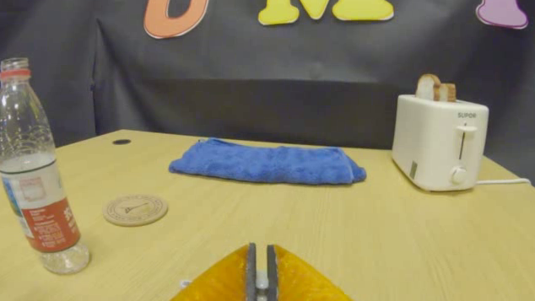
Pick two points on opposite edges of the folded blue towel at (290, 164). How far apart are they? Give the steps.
Actual size ~ 35.2 cm
Edge pixels: (180, 157), (365, 170)
Size in pixels = sqrt((365 - 180)**2 + (170 - 157)**2) = 185 px
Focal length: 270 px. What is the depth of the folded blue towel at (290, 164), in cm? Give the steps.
Distance from the camera = focal length * actual size / size in pixels = 270 * 35.2 / 185 = 51.4 cm
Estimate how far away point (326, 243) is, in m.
0.268
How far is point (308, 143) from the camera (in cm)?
67.6
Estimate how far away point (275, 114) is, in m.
0.681
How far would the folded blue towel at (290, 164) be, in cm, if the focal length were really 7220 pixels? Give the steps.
Distance from the camera = focal length * actual size / size in pixels = 7220 * 35.2 / 185 = 1373.8 cm
